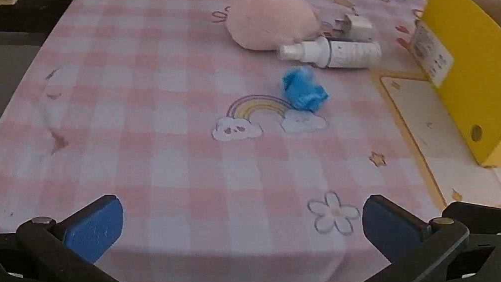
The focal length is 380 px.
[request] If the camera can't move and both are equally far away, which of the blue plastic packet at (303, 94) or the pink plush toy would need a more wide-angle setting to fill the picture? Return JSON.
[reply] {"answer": "the pink plush toy"}
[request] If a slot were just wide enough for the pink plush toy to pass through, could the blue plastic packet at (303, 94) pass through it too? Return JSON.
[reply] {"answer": "yes"}
